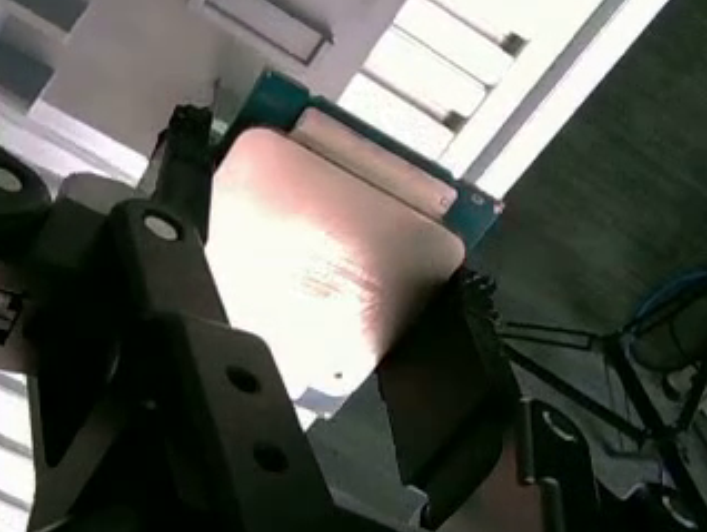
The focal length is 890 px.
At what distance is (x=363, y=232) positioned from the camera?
0.14 metres

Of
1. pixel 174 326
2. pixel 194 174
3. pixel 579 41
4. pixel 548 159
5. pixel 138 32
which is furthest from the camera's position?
pixel 548 159

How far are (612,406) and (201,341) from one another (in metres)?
1.40

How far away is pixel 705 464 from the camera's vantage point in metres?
1.16

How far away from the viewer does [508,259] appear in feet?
4.68

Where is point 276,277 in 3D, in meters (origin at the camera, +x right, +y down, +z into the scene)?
(-0.013, 0.002, 0.144)

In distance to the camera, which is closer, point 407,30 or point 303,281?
point 303,281

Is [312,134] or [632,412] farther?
[632,412]

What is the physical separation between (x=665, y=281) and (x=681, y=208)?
5.12 inches

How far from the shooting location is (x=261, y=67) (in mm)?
368

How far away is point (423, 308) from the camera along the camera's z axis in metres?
0.15

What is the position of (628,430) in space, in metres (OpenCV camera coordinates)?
(0.357, 0.217, 1.196)

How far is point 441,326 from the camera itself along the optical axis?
0.15 m

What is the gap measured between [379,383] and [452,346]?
20 mm

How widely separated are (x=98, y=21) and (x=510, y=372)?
278mm

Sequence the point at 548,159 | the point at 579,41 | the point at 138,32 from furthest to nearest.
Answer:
the point at 548,159 → the point at 579,41 → the point at 138,32

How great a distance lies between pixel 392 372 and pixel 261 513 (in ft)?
0.28

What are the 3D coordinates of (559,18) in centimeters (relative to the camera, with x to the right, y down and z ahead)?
(8.3, -10.1, 37.6)

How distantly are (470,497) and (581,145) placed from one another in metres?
1.27

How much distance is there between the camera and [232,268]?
0.14 meters

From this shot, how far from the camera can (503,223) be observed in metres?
1.40

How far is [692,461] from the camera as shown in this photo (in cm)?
115.5

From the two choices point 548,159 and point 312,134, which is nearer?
point 312,134
